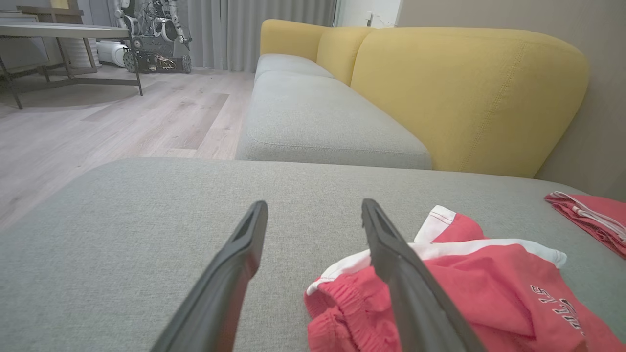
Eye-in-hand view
Distance of point x=119, y=127 from the lens?
A) 32.2 inches
B) 52.1 inches
Answer: B
Taking 10 inches as the threshold, is point x=461, y=144 beyond it from the camera?
A) Yes
B) No
Answer: A
What's the depth to point x=149, y=67?
A) 102.4 inches
B) 186.8 inches
Answer: A
Measure the straight-line distance from point x=181, y=164 to point x=144, y=150.
A) 38.4 inches
B) 22.8 inches
C) 13.6 inches
Answer: A
I need the depth offset of point x=181, y=164 relative to point x=291, y=303, please.
A) 4.9 inches
B) 7.6 inches
Answer: B
